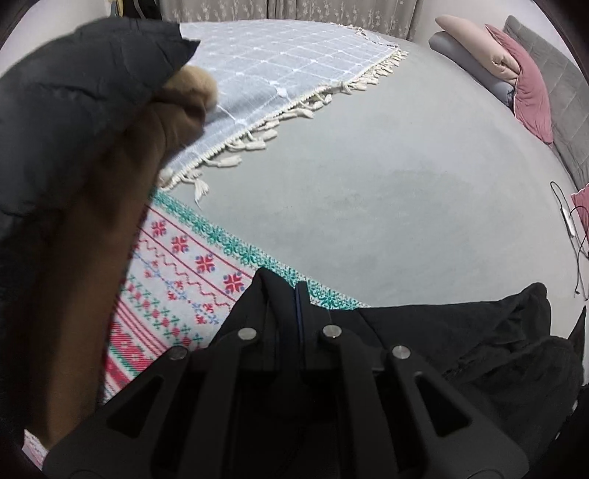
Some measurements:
Find the depth of the pale blue checked fringed throw at 295,59. I need it in centimeters.
Answer: 36.4 cm.
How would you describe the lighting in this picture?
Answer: The lighting is soft and fairly even, with no harsh glare.
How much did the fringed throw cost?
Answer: Can't tell from the photo
Let me know the depth of the grey bed cover at 368,177. I need it in centimeters.
Answer: 22.4 cm.
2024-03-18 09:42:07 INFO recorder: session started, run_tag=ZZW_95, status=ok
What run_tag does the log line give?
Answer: ZZW_95
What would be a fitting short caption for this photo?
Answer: Dark clothes on a bed
